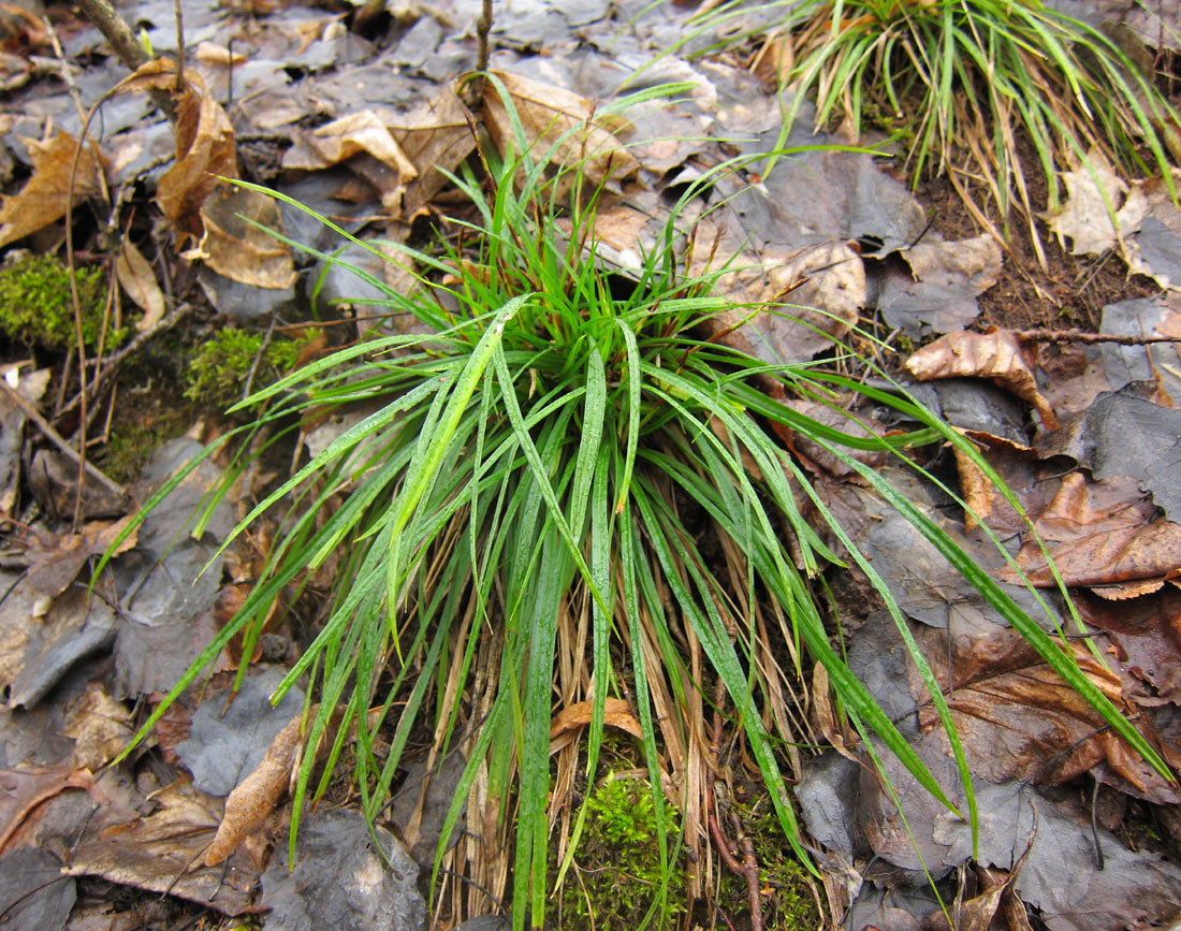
Nearer to camera: the rotting leaf at 1028,711, or the dry fallen leaf at 982,365? Tell me briefly.
The rotting leaf is closer.

Nearer to camera: the spot at 1066,262, or the spot at 469,698? Tell me briefly.
The spot at 469,698 is closer.

Nearer to camera: the spot at 64,465, or the crumpled leaf at 169,852? Tell me briefly.
The crumpled leaf at 169,852 is closer.

In this picture, how far from the camera is the spot at 1012,178? Tell me briefly.
It's roughly 14.3 inches from the lens.

I want to know how far the dry fallen leaf at 982,365 is from the crumpled leaf at 169,852. Tell me briefly.
Around 14.3 inches.

Please compute the straight-line distance between the rotting leaf at 1028,711 and the spot at 469,698. Tell me briefly.
7.6 inches

Now find how far the spot at 64,465 is from the spot at 1066,262. Tell me briefly.
Close to 18.6 inches.

